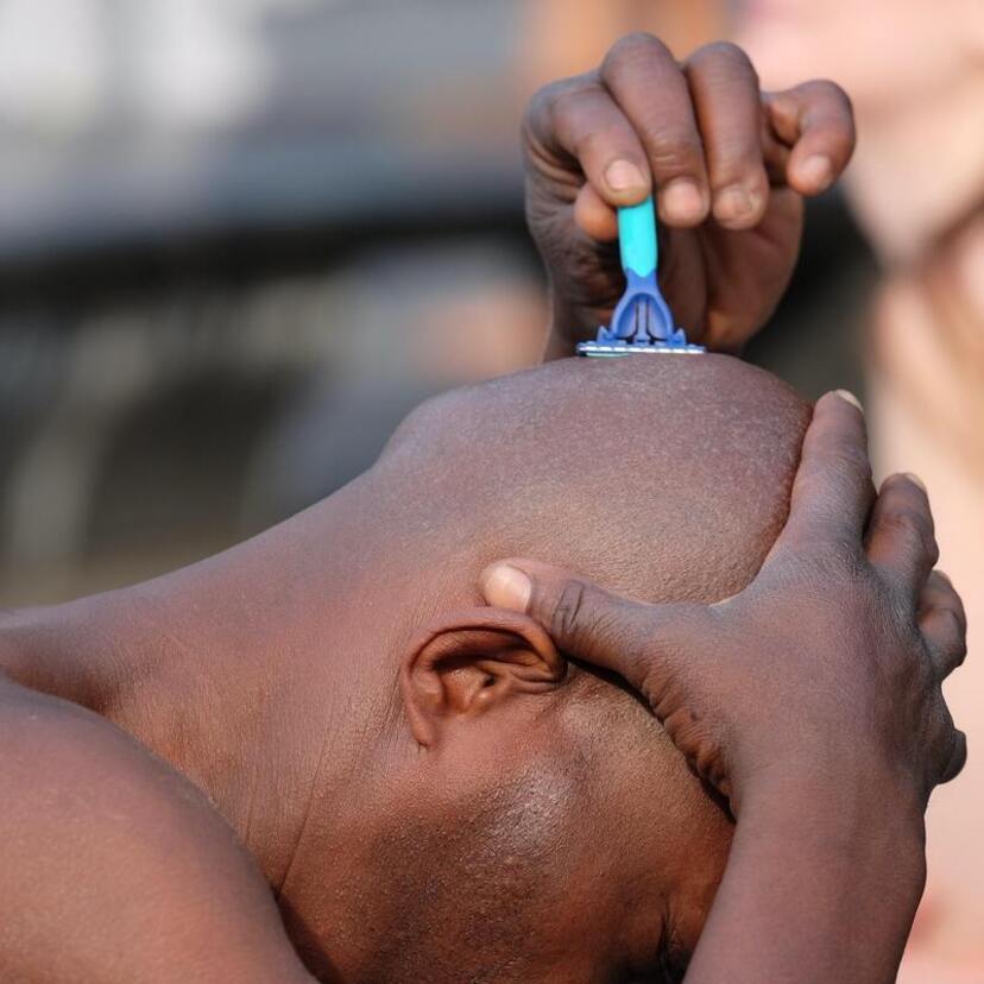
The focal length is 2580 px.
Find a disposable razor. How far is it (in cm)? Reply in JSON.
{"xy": [639, 296], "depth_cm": 89.0}
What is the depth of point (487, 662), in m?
0.774
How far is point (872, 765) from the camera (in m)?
0.744
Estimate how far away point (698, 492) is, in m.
0.788
